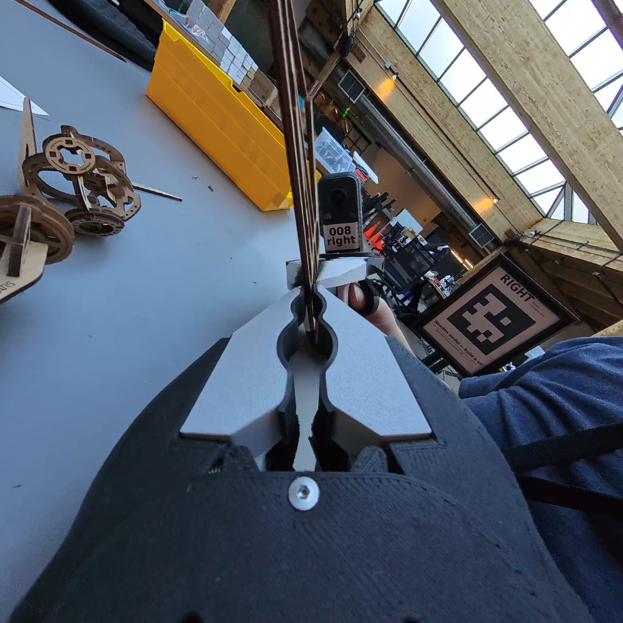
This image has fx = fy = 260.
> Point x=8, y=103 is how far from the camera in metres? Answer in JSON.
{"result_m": 0.202}
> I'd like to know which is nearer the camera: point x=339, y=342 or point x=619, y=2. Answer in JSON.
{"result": "point x=339, y=342"}
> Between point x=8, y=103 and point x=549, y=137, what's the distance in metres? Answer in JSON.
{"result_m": 4.969}
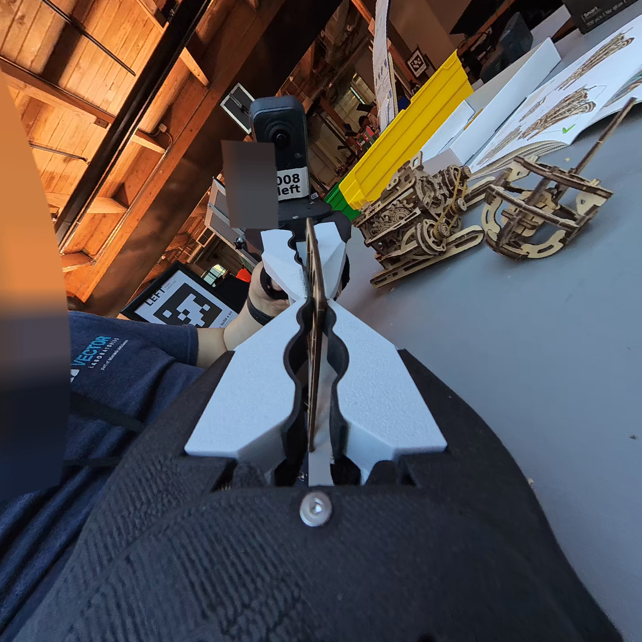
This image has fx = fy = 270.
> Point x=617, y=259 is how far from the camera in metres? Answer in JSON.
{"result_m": 0.132}
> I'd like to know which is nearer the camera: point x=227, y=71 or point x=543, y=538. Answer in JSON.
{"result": "point x=543, y=538"}
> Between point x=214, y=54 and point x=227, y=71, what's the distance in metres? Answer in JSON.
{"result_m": 0.254}
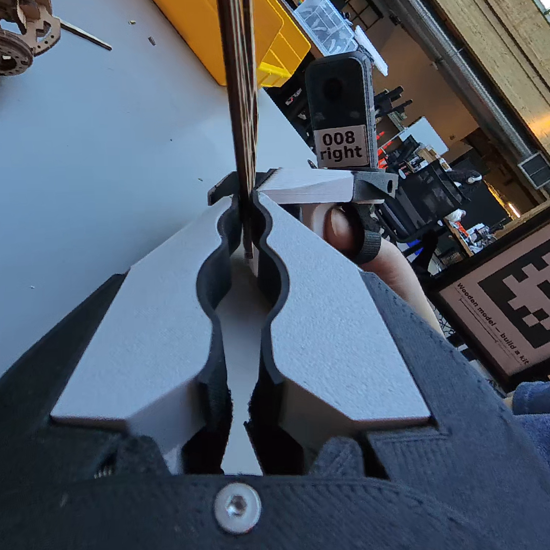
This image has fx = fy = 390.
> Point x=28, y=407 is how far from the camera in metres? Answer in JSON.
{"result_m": 0.067}
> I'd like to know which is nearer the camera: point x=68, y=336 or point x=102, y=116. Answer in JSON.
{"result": "point x=68, y=336"}
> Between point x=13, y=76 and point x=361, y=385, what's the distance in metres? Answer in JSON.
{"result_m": 0.216}
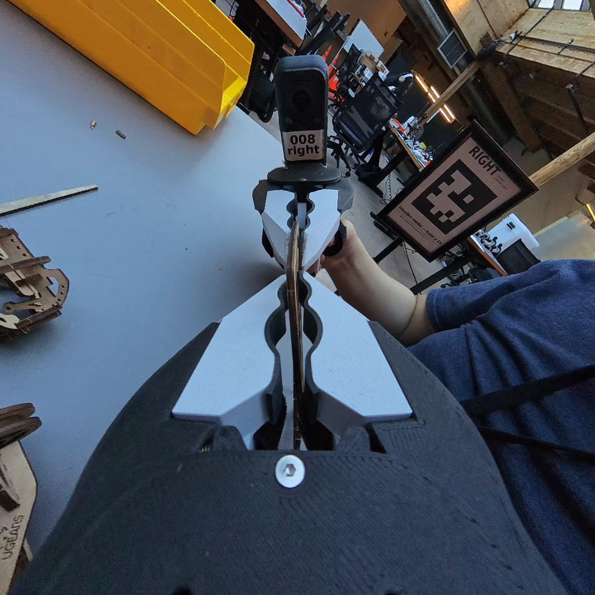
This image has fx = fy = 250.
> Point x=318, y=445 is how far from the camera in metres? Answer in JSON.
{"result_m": 0.204}
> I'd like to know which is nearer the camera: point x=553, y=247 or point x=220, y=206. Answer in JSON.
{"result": "point x=220, y=206"}
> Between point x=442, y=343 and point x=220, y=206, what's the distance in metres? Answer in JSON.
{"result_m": 0.320}
